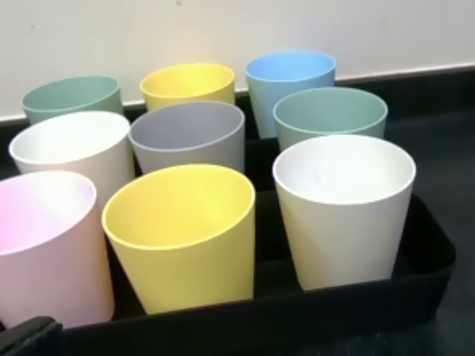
To guard the white cup at column 344, row 212 against a sideways collision with the pink cup at column 29, row 250, on which side of the white cup at column 344, row 212 should a bumper go, right or left?

left

If something is placed just right of the white cup at column 344, row 212 in the picture, is it on the side of the white cup at column 344, row 212 that faces the pink cup at column 29, row 250?

no

